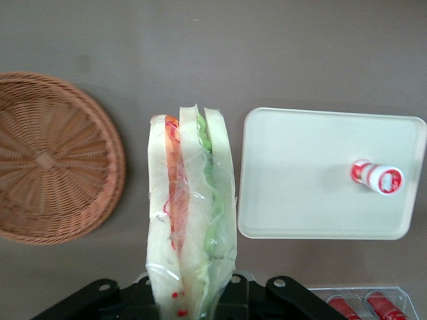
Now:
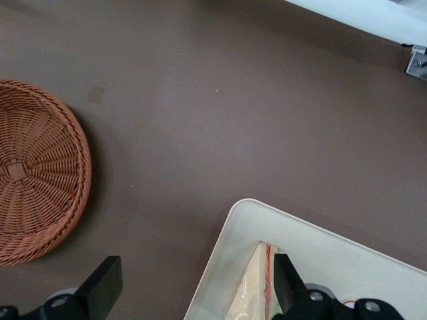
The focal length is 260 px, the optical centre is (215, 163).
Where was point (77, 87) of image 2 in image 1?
[61, 61]
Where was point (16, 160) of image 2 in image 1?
[40, 150]
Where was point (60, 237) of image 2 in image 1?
[116, 197]
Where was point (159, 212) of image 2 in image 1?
hidden
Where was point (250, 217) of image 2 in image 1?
[263, 124]
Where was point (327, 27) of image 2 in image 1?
out of view
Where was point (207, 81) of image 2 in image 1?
[183, 12]
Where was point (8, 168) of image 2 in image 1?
[36, 160]
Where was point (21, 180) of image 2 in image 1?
[54, 166]
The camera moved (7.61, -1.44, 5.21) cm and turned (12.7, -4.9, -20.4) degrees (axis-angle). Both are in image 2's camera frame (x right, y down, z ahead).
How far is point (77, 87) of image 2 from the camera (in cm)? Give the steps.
Match in image 1: (61, 61)
Lens distortion: small
Without the rotation = (61, 61) rotated by (-12.7, 4.9, 20.4) degrees = (129, 87)
Shift in x = 129 − 77 = 52 px
Pixels from centre = 129 − 215 = -86 px
Depth = (focal length × move right − pixels from centre × move ahead) / shift = (260 × 7.61 − (-86) × 5.21) / 52 = (1978.6 − (-448.06)) / 52 = 2426.66 / 52 = 46.7 cm
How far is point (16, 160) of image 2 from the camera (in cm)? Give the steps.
Match in image 1: (40, 150)
Lens distortion: small
Without the rotation = (40, 150) rotated by (-12.7, 4.9, 20.4) degrees = (77, 153)
Shift in x = 77 − 16 = 61 px
Pixels from centre = 77 − 215 = -138 px
Depth = (focal length × move right − pixels from centre × move ahead) / shift = (260 × 7.61 − (-138) × 5.21) / 61 = (1978.6 − (-718.98)) / 61 = 2697.58 / 61 = 44.2 cm
